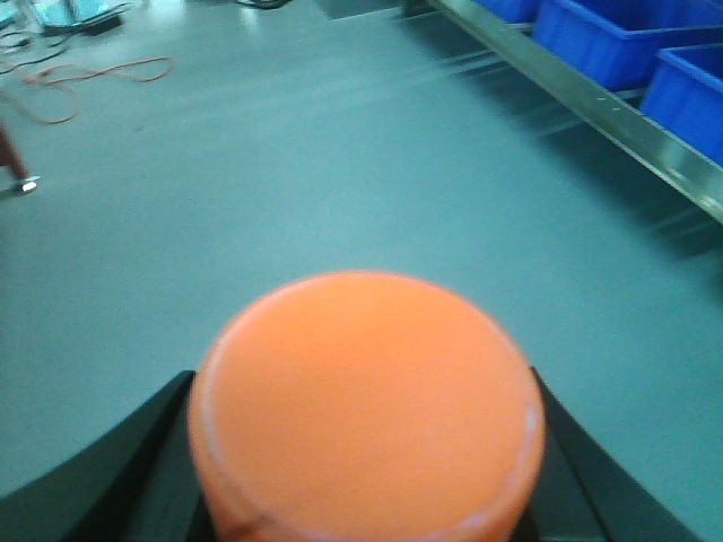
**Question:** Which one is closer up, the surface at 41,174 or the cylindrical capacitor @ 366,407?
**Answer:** the cylindrical capacitor @ 366,407

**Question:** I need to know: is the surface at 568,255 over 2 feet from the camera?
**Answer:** yep

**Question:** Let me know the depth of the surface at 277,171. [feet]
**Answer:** 6.4 feet

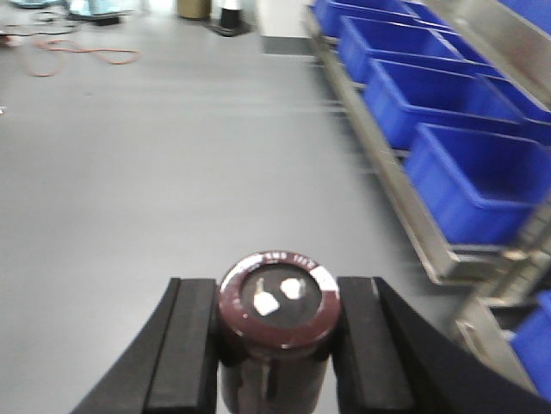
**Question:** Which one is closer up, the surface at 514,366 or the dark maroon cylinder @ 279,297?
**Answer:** the dark maroon cylinder @ 279,297

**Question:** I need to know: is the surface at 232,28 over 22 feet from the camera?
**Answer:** nope

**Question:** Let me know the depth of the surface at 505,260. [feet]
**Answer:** 3.6 feet

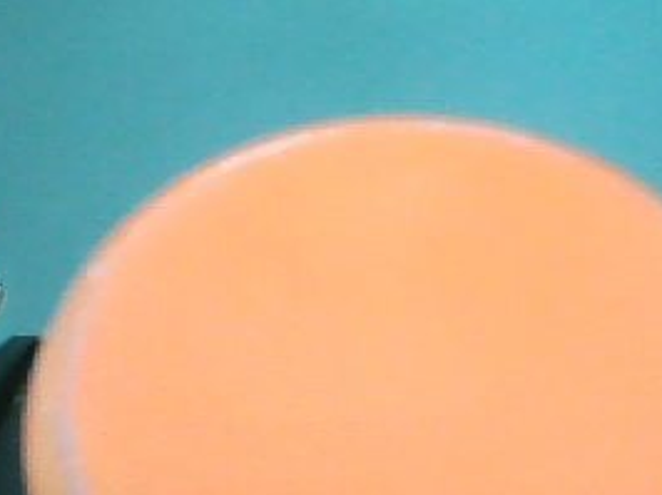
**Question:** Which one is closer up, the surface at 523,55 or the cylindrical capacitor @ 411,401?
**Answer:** the cylindrical capacitor @ 411,401

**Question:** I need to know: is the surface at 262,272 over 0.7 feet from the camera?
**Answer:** nope

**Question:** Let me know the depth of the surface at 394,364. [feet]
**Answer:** 0.3 feet

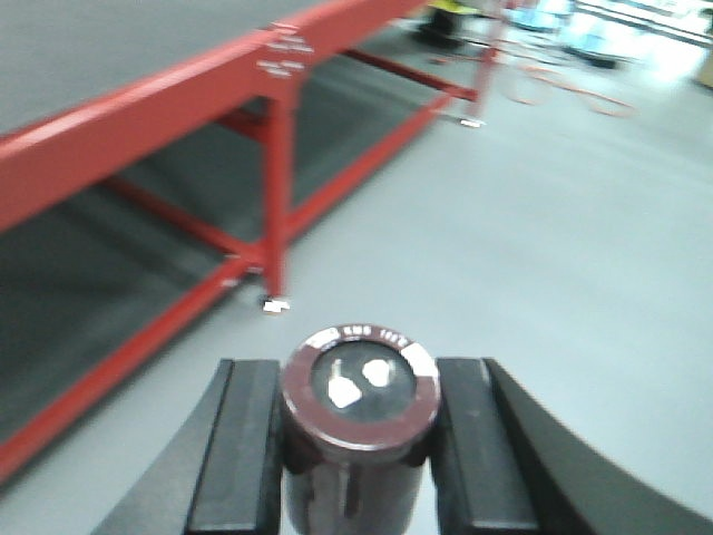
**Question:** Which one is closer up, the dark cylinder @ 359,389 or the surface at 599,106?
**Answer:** the dark cylinder @ 359,389

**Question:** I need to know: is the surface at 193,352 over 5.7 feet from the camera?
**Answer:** nope

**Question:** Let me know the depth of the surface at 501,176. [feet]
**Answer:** 7.1 feet

